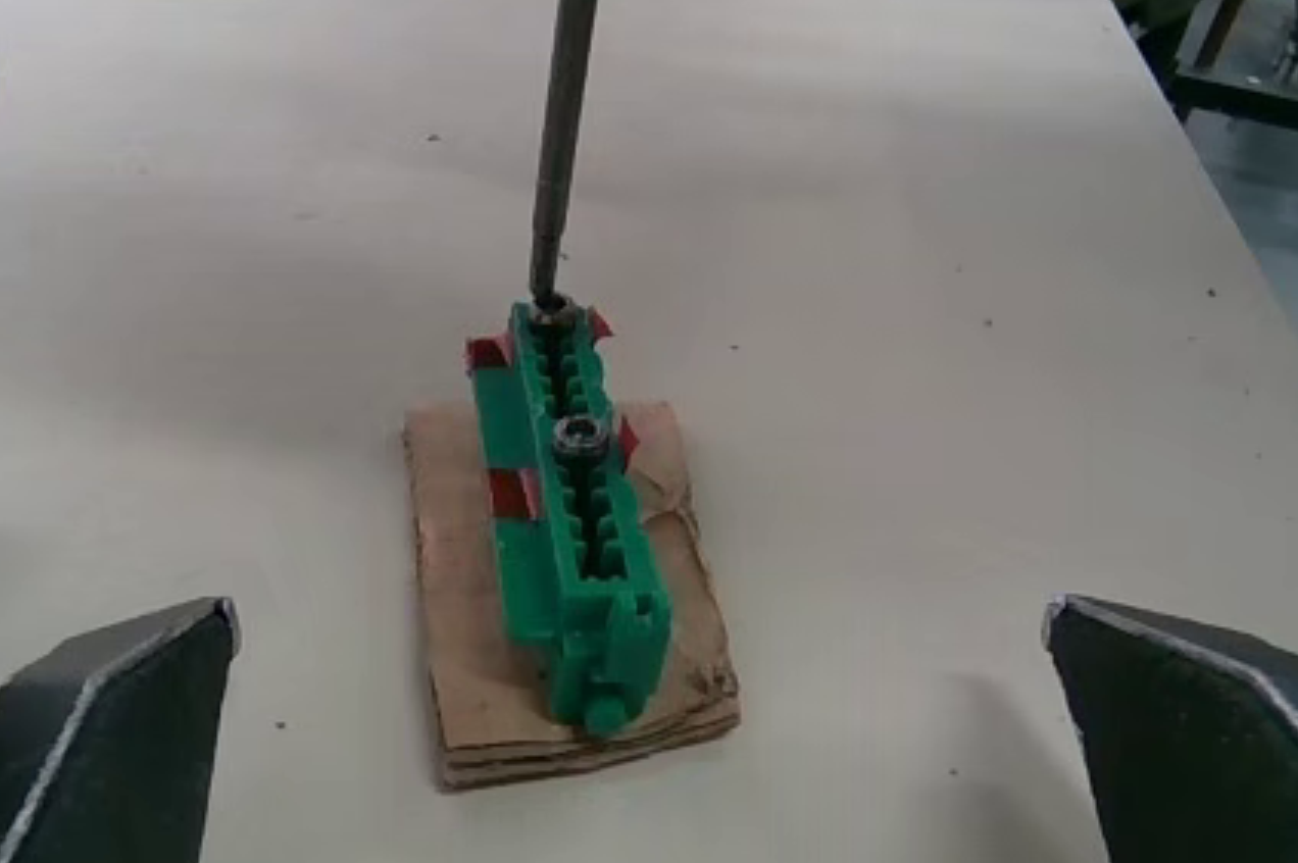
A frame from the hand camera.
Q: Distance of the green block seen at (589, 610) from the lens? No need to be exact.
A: The estimated depth of the green block seen at (589, 610) from the camera is 10 cm.
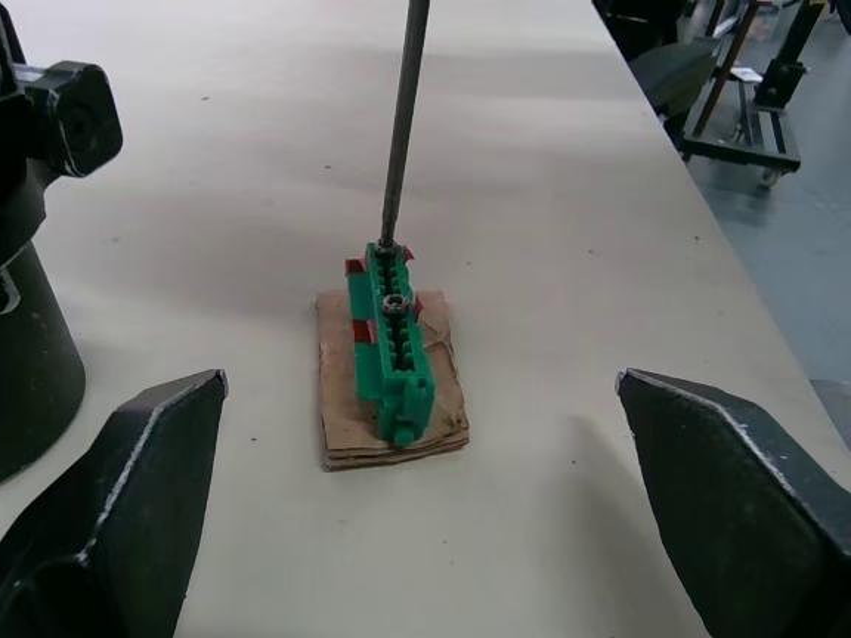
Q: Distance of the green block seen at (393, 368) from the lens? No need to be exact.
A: The estimated depth of the green block seen at (393, 368) from the camera is 10 cm.
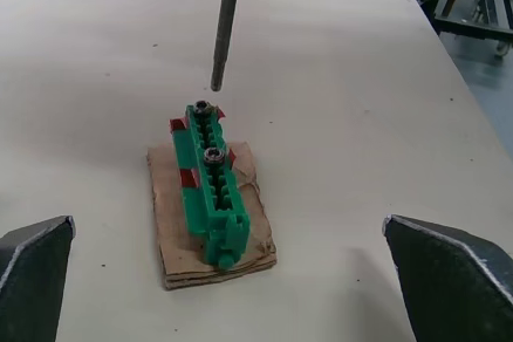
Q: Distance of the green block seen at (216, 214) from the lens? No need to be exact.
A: The estimated depth of the green block seen at (216, 214) from the camera is 10 cm.
